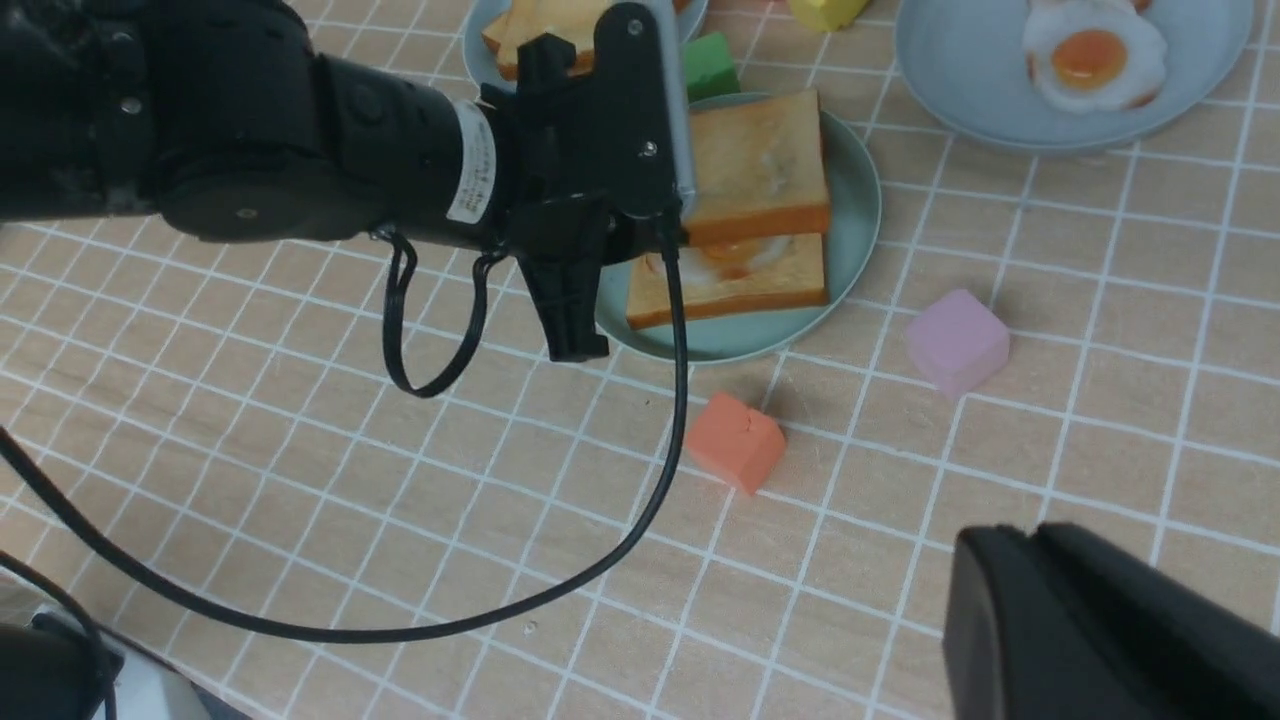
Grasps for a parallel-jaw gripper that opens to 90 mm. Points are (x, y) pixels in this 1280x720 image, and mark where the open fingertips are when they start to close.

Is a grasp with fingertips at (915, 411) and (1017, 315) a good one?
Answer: Yes

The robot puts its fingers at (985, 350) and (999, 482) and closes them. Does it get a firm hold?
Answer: No

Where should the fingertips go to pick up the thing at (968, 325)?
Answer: [[886, 335], [1035, 378]]

